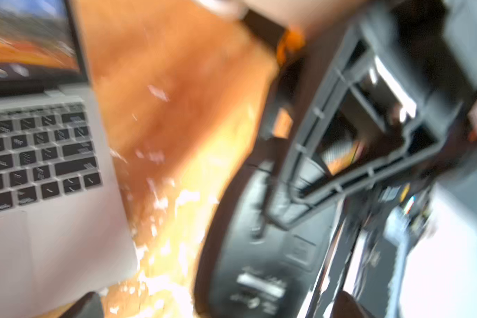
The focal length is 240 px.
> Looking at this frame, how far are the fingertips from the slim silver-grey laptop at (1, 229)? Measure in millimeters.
225mm
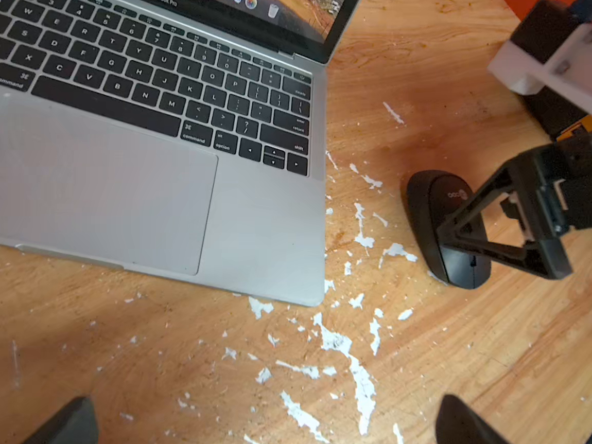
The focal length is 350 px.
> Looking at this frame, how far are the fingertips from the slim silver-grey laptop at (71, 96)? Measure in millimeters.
222mm
